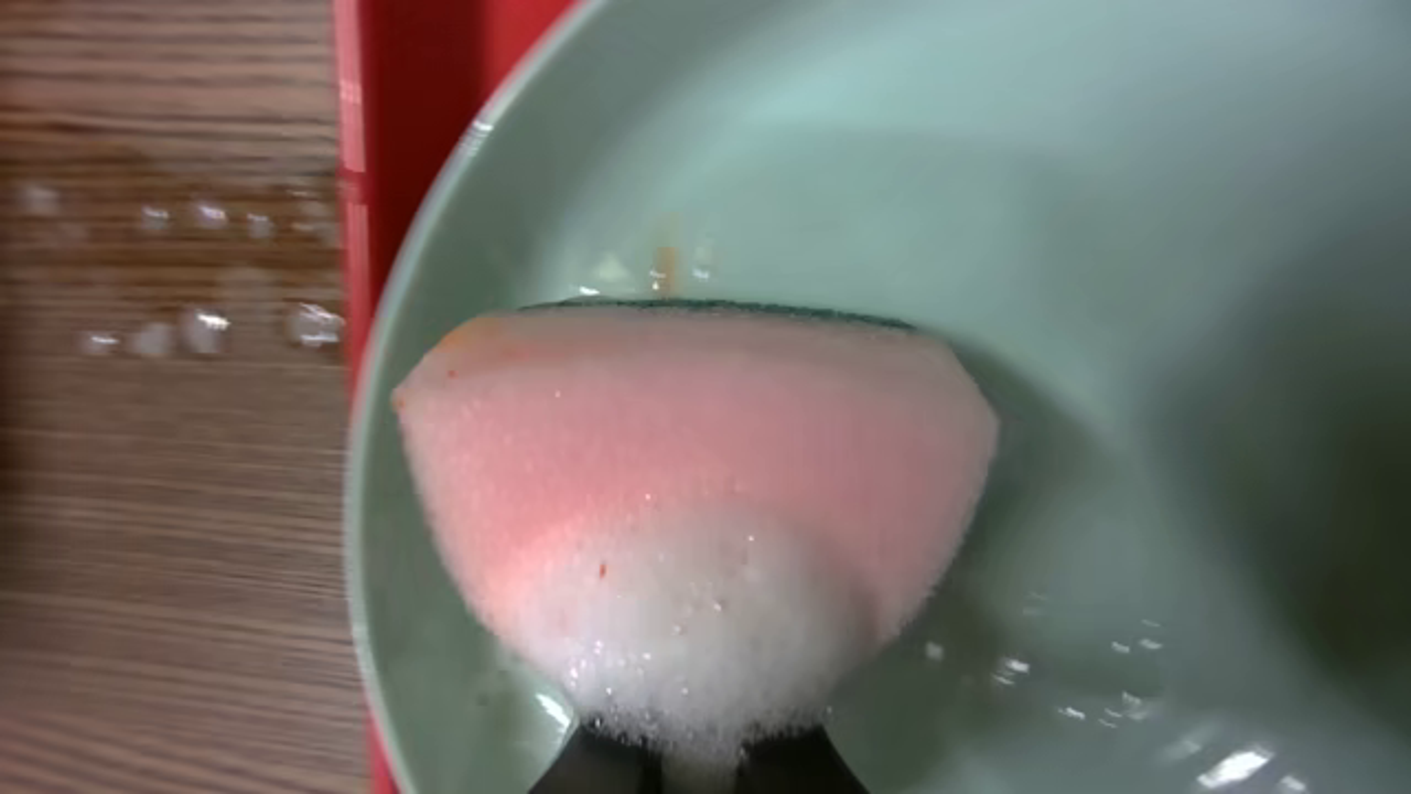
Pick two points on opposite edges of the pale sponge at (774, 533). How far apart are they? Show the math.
True span ≈ 6.0 cm
Edge pixels: (432, 526), (959, 538)
Span in pixels = sqrt((959 - 432)^2 + (538 - 526)^2) = 527 px
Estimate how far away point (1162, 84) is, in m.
0.082
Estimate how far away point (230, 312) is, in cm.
12.3
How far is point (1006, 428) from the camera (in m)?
0.094
